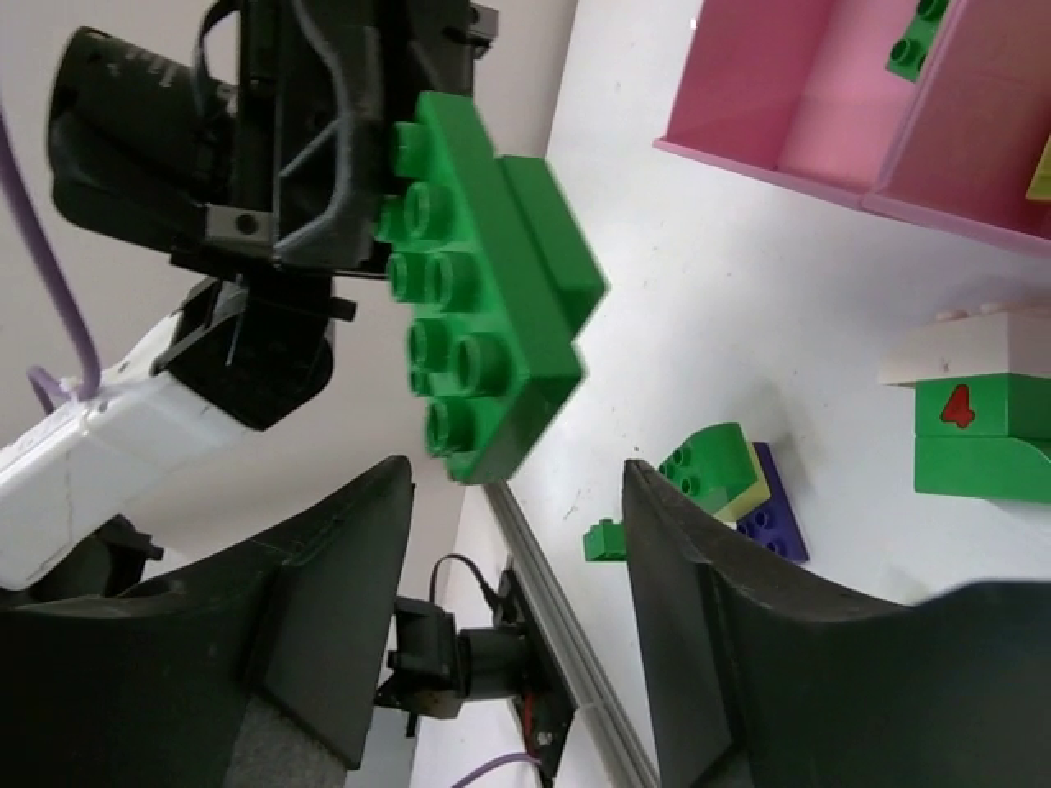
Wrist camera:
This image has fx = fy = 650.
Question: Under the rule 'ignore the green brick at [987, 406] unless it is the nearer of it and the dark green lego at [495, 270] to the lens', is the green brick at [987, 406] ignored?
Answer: yes

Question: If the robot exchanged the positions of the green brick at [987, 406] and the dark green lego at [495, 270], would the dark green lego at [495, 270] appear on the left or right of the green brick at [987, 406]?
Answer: right

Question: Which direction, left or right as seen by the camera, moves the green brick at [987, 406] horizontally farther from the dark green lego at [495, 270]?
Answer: right

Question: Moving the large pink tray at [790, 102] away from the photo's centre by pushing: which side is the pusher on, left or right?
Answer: left

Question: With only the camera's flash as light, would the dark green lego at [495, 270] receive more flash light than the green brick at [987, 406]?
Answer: yes

